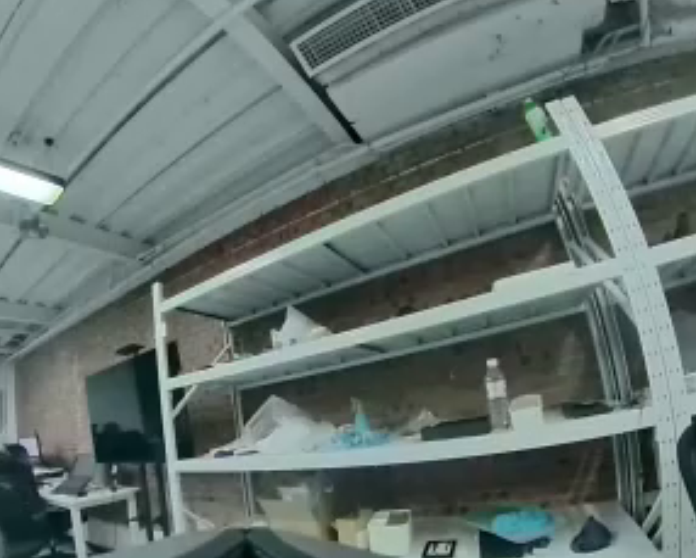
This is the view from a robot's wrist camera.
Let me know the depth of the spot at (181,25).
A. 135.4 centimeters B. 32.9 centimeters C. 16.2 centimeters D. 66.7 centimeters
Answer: A
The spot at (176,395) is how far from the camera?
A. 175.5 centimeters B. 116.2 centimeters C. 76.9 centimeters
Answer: A
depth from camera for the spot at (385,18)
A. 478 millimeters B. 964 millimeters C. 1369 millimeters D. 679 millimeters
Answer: C
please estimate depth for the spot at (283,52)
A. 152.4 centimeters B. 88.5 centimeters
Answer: A
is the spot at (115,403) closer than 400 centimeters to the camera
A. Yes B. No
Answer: A
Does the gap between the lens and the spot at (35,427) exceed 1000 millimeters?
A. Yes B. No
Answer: A
